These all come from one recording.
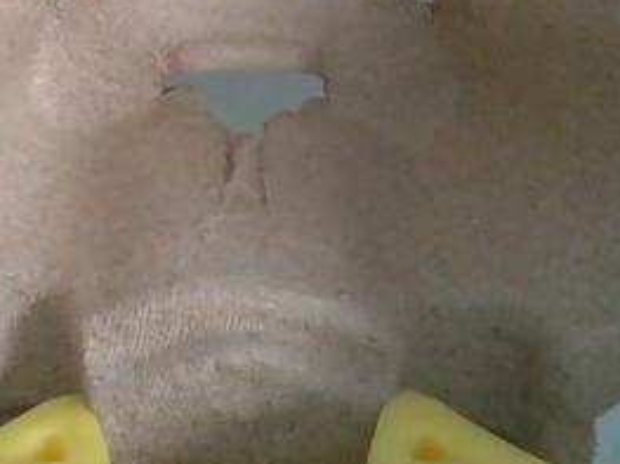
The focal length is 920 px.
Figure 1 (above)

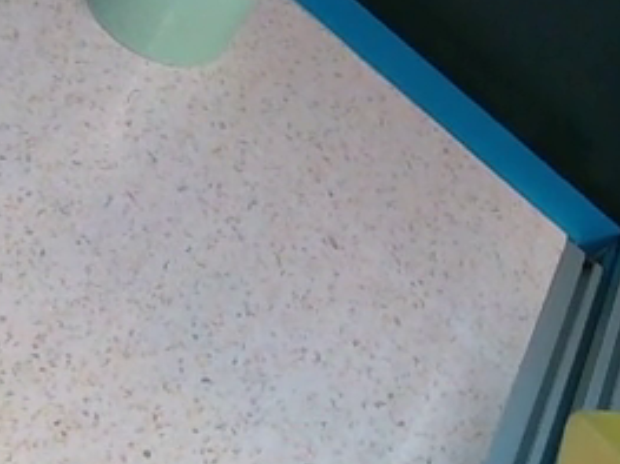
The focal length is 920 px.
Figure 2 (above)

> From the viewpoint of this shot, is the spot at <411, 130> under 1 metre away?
yes
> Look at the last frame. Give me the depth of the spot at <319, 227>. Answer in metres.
0.556 metres
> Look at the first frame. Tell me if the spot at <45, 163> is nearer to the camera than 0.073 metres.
no
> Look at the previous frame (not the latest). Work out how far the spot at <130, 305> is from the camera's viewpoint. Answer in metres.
0.088 metres
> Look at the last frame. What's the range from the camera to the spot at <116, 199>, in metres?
0.489 metres
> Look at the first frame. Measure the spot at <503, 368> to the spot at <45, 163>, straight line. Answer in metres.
0.052 metres
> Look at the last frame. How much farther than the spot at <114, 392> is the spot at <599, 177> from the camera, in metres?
0.277 metres
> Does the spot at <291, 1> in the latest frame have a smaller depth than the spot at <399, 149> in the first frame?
no
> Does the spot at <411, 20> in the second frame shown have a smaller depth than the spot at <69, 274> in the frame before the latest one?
no
